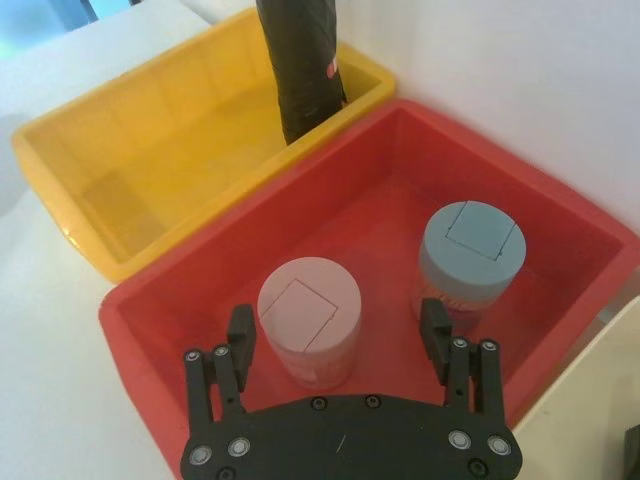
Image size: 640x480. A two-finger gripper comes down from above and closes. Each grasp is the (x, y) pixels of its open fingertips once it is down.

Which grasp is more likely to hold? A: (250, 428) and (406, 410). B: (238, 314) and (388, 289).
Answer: B

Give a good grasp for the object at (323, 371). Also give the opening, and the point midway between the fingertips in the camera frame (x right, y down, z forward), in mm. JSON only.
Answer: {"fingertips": [[251, 346], [378, 303]], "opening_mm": 71, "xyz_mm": [-3, 45, 209]}

